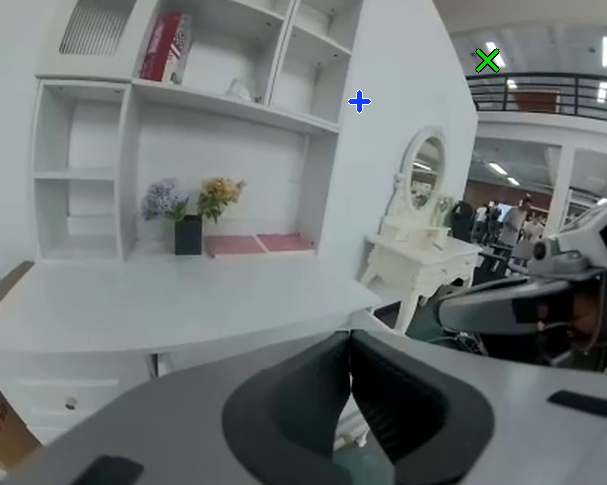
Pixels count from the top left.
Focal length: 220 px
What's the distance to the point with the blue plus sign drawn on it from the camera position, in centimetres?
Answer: 103 cm
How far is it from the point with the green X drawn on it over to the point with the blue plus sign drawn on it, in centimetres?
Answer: 465 cm
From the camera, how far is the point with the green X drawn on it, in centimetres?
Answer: 265 cm
